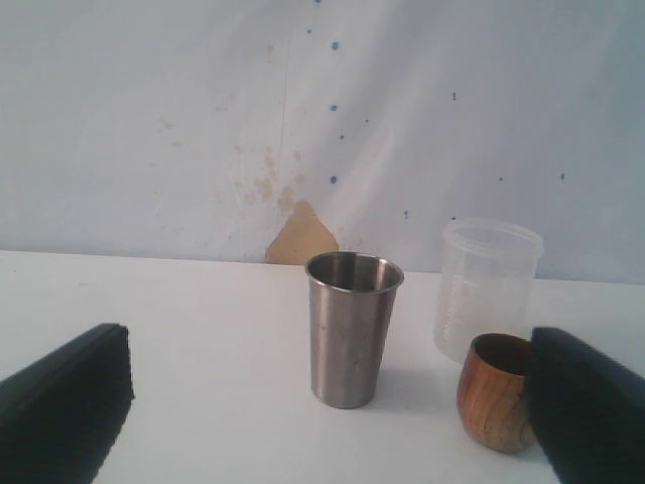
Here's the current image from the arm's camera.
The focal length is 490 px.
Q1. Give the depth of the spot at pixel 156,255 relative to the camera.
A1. roughly 0.753 m

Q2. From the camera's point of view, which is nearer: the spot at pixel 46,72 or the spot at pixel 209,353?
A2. the spot at pixel 209,353

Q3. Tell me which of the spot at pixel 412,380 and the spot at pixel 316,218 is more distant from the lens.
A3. the spot at pixel 316,218

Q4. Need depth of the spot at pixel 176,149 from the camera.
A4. roughly 0.705 m

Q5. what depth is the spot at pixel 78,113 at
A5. roughly 0.687 m

